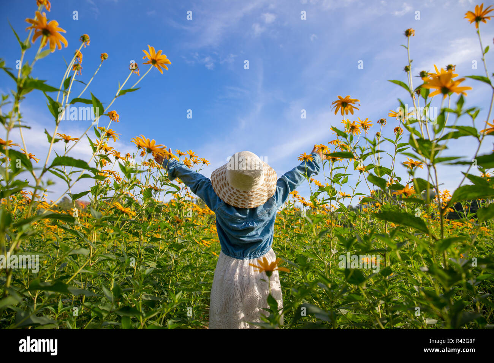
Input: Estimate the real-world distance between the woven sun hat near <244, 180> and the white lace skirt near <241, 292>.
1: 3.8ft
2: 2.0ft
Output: 2: 2.0ft
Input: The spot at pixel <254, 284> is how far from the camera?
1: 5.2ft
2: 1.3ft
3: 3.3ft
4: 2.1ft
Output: 1: 5.2ft
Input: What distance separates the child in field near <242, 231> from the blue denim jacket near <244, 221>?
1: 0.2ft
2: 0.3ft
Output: 1: 0.2ft
